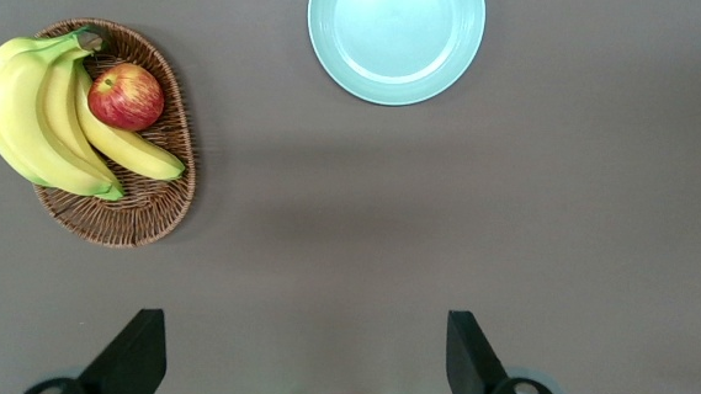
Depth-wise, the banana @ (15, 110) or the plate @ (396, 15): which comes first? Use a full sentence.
Checking the banana @ (15, 110) against the plate @ (396, 15), the one with less depth is the banana.
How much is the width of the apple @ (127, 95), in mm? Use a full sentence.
Measured across, the apple @ (127, 95) comes to 74 mm.
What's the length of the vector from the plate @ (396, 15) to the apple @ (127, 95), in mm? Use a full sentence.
A string stretched from the plate @ (396, 15) to the apple @ (127, 95) would measure 309 mm.
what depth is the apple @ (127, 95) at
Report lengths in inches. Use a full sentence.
The estimated depth of the apple @ (127, 95) from the camera is 20.0 in.
